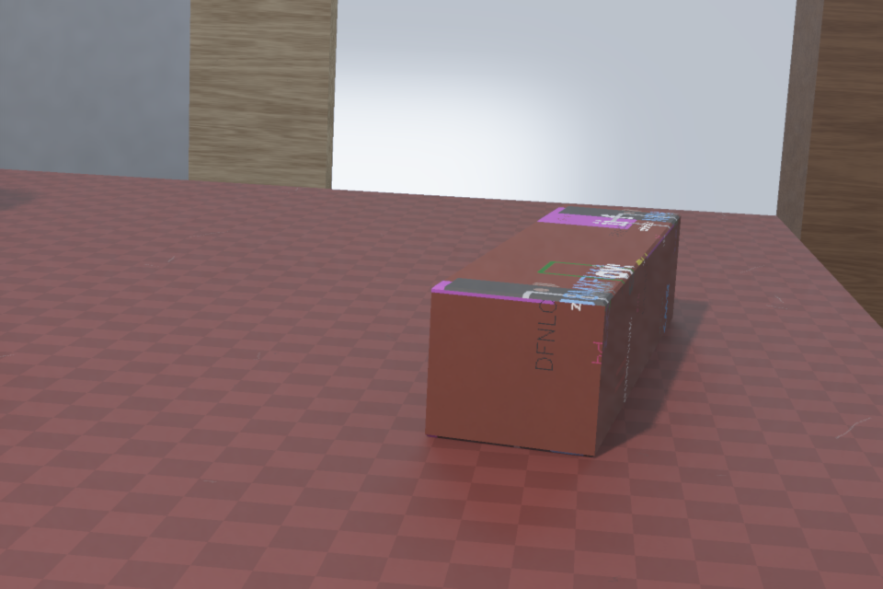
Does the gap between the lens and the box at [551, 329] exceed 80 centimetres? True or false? false
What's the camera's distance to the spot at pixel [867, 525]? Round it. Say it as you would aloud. thirty-two centimetres
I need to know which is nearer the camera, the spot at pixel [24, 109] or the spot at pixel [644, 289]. the spot at pixel [644, 289]
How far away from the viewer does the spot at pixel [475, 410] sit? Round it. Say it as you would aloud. thirty-seven centimetres
